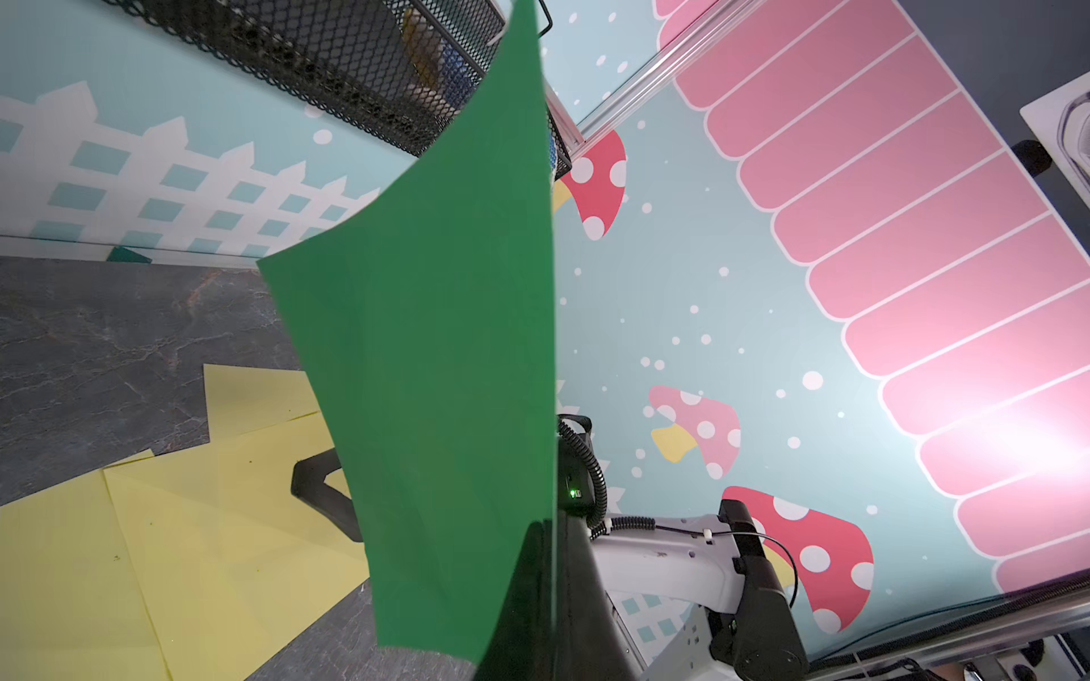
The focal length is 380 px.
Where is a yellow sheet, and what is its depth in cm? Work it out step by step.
Pixel: (251, 398)
Edge pixels: (249, 367), (265, 426)
Span in pixels = √((265 − 249)² + (426 − 367)²) = 61 px
True span ≈ 6.8 cm
Distance = focal length × true span ÷ span in pixels = 380 × 6.8 ÷ 61 = 42.4 cm
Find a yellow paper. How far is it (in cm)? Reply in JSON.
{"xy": [244, 563], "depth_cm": 34.5}
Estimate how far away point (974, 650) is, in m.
0.590
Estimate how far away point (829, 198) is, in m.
0.630
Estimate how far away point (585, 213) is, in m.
0.765
